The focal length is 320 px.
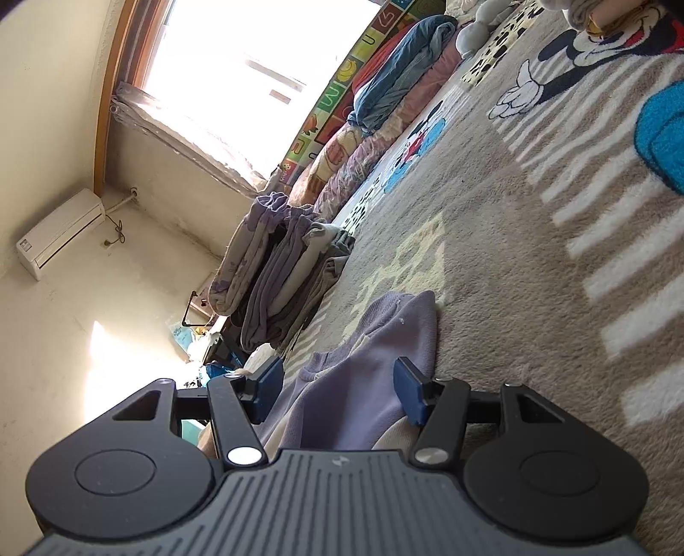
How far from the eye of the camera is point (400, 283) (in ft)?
0.86

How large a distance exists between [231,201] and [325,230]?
1.79 metres

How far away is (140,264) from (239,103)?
136.9 centimetres

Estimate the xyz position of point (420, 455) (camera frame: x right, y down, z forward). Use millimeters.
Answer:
(17, 35, 58)

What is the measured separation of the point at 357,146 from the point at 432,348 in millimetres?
1205

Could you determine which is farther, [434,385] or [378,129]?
[378,129]

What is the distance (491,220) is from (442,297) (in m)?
0.06

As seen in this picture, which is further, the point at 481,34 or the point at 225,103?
the point at 225,103

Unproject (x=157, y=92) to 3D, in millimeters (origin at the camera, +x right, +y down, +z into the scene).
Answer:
(-1277, -1390, 1669)

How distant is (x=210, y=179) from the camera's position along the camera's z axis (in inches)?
77.82

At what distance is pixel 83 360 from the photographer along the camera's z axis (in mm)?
1490

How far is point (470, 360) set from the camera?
0.423 feet

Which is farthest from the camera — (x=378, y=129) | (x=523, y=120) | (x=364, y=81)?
(x=364, y=81)

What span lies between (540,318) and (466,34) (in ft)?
2.93

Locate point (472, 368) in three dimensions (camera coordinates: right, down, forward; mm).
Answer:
(58, 34, 126)

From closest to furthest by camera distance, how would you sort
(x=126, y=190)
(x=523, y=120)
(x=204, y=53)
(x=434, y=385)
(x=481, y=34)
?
(x=434, y=385) < (x=523, y=120) < (x=481, y=34) < (x=204, y=53) < (x=126, y=190)

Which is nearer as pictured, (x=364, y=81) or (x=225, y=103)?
(x=364, y=81)

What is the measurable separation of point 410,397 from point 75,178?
2.91 meters

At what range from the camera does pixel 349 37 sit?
4.238 feet

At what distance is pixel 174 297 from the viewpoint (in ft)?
6.82

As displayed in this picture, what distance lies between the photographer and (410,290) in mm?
237

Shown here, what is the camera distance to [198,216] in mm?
2241

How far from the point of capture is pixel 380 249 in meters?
0.37
